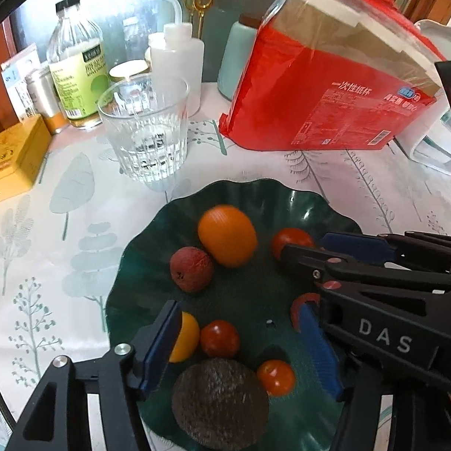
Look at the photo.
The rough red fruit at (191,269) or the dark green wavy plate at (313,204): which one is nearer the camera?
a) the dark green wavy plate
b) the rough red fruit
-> b)
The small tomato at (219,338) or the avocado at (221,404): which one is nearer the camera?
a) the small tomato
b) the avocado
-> b)
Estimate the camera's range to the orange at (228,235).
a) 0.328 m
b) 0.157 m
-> b)
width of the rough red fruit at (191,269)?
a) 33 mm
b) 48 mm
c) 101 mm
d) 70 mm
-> a)
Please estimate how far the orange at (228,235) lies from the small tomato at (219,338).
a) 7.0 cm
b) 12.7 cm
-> a)
